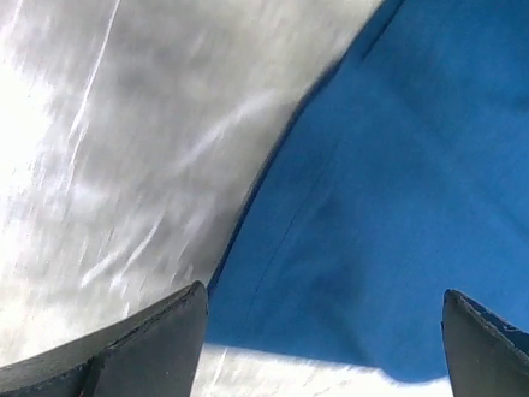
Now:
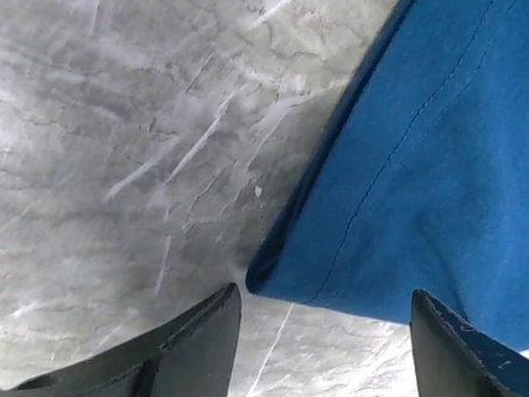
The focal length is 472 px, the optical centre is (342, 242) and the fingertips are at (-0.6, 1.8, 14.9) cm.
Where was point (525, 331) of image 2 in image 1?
[417, 364]
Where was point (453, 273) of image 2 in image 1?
[349, 324]
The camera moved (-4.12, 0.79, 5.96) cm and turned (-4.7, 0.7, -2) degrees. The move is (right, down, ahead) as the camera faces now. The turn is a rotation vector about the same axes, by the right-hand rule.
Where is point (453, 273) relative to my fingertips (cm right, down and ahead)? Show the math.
In image 1: (349, 324)
Lens distortion: small
With the camera's turn undone = (349, 324) rotated by (4.7, -0.7, 2) degrees = (341, 285)
Disparity in x = 341 - 453 = -112 px
Pixels from centre = 341 - 342 = -1 px
Depth = (focal length × move right - pixels from centre × move ahead) / disparity = (472 × (-4.12) - (-1) × 5.96) / (-112) = (-1944.64 - (-5.96)) / (-112) = -1938.68 / (-112) = 17.3 cm
Right of the camera = (x - centre x) × depth / focal length = (453 - 342) × 17.3 / 472 = 4.1 cm
Down from the camera = (y - centre y) × depth / focal length = (273 - 242) × 17.3 / 472 = 1.1 cm
Offset = (right, down, depth) - fingertips = (4.1, 1.1, 17.3) - (-0.6, 1.8, 14.9) = (4.7, -0.7, 2.4) cm
Would closing now pinch that exact spot? no
